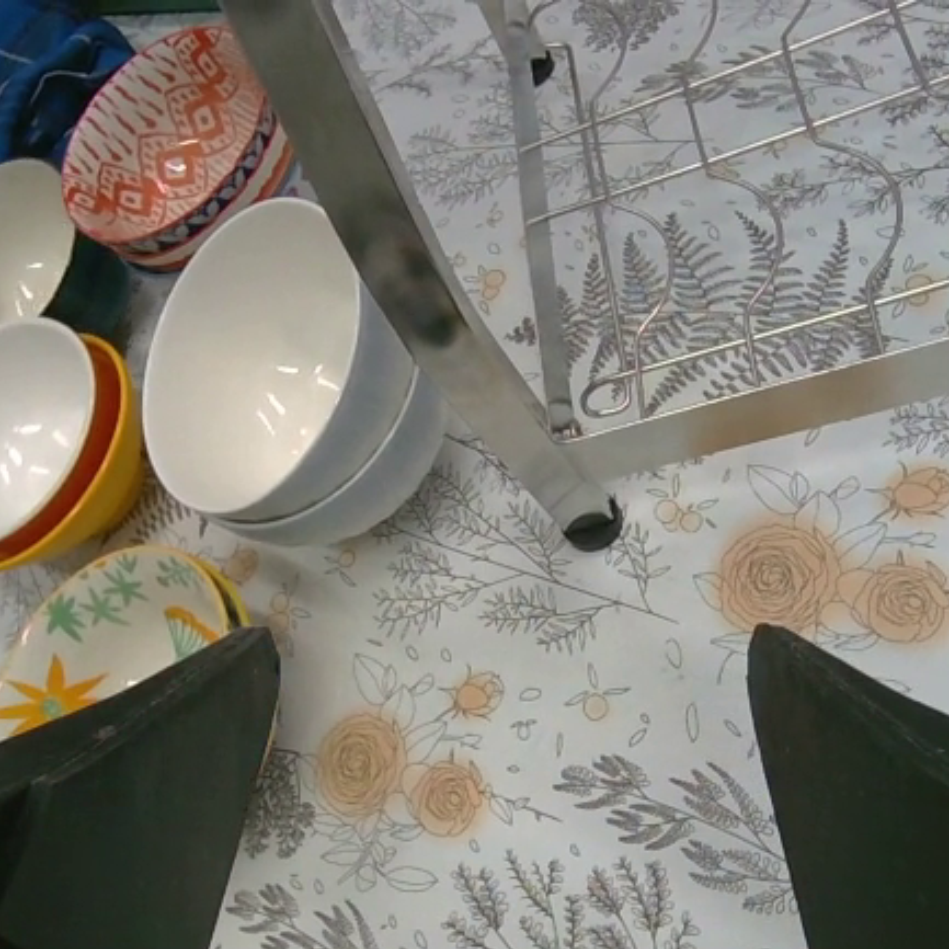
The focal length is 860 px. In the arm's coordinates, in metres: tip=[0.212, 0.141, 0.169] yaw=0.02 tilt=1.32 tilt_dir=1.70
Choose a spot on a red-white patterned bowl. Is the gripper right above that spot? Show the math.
Red-white patterned bowl: at (178, 132)
Where the gripper would land: (704, 779)
Gap right in the picture: about -0.230 m
Gap up in the picture: about 0.327 m
Picture right, in the arm's axes = (cos(yaw), sin(yaw)) = (cos(0.02), sin(0.02)) = (1.000, 0.020)
Picture up, in the arm's axes = (-sin(yaw), cos(yaw)) = (-0.020, 1.000)
Move = gap right * picture right + gap up * picture up = -0.230 * (1.000, 0.020) + 0.327 * (-0.020, 1.000) = (-0.237, 0.322) m
New position = tip + move = (0.212, 0.141) + (-0.237, 0.322) = (-0.025, 0.463) m
Length of the move = sqrt((-0.237)^2 + 0.322^2) = 0.400 m
Lined up (within 0.02 m)? 0.400 >= 0.02, so no
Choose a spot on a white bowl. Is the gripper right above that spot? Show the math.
White bowl: at (281, 373)
Where the gripper would land: (704, 779)
Gap right in the picture: about -0.151 m
Gap up in the picture: about 0.165 m
Picture right, in the arm's axes = (cos(yaw), sin(yaw)) = (cos(0.02), sin(0.02)) = (1.000, 0.020)
Picture up, in the arm's axes = (-sin(yaw), cos(yaw)) = (-0.020, 1.000)
Move = gap right * picture right + gap up * picture up = -0.151 * (1.000, 0.020) + 0.165 * (-0.020, 1.000) = (-0.154, 0.162) m
New position = tip + move = (0.212, 0.141) + (-0.154, 0.162) = (0.058, 0.303) m
Length of the move = sqrt((-0.154)^2 + 0.162^2) = 0.224 m
Lined up (within 0.02 m)? 0.224 >= 0.02, so no
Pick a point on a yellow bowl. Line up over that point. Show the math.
Yellow bowl: at (115, 487)
Where the gripper would land: (704, 779)
Gap right in the picture: about -0.249 m
Gap up in the picture: about 0.137 m
Picture right, in the arm's axes = (cos(yaw), sin(yaw)) = (cos(0.02), sin(0.02)) = (1.000, 0.020)
Picture up, in the arm's axes = (-sin(yaw), cos(yaw)) = (-0.020, 1.000)
Move = gap right * picture right + gap up * picture up = -0.249 * (1.000, 0.020) + 0.137 * (-0.020, 1.000) = (-0.252, 0.132) m
New position = tip + move = (0.212, 0.141) + (-0.252, 0.132) = (-0.040, 0.273) m
Length of the move = sqrt((-0.252)^2 + 0.132^2) = 0.284 m
Lined up before the move (within 0.02 m)? 0.284 >= 0.02, so no
